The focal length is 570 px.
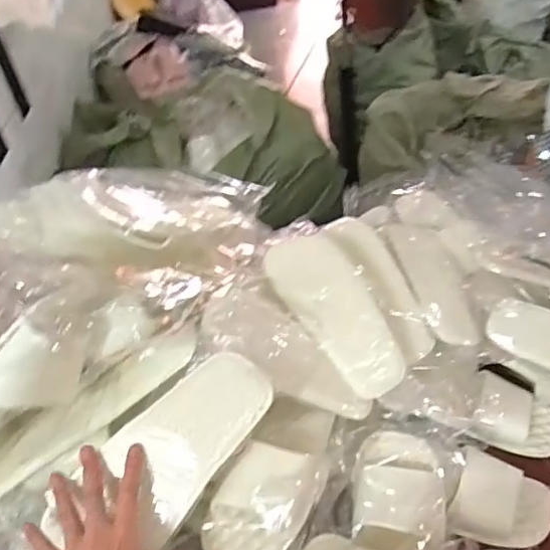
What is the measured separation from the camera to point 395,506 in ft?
1.970

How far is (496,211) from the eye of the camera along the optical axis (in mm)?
932

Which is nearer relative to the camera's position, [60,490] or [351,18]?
[60,490]

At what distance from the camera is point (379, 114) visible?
1.860m

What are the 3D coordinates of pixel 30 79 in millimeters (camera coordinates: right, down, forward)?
(-675, -541, 1722)

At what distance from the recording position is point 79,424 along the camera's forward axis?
0.636 meters

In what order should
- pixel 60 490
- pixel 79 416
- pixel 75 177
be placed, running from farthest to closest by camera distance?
pixel 75 177 → pixel 79 416 → pixel 60 490

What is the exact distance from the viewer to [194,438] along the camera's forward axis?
0.569 metres

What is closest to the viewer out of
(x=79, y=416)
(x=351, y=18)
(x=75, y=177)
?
(x=79, y=416)

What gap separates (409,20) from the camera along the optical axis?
2199 millimetres

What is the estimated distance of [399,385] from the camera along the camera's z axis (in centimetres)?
70.6

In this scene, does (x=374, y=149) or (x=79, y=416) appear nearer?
(x=79, y=416)

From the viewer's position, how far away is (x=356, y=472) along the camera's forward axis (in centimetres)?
65.6

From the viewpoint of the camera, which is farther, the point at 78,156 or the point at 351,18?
the point at 351,18

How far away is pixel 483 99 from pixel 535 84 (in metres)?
0.203

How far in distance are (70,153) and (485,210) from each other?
4.520 ft

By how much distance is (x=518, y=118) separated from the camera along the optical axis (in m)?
1.677

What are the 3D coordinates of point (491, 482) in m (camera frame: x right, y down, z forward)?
(0.253, 0.242, 0.633)

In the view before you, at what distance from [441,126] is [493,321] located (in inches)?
46.24

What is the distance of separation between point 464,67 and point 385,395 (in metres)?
1.996

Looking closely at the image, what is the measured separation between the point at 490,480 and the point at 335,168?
1517 mm

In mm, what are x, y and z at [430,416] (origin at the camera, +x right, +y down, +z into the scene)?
(195, 178, 690)

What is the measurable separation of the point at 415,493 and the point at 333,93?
6.246 ft
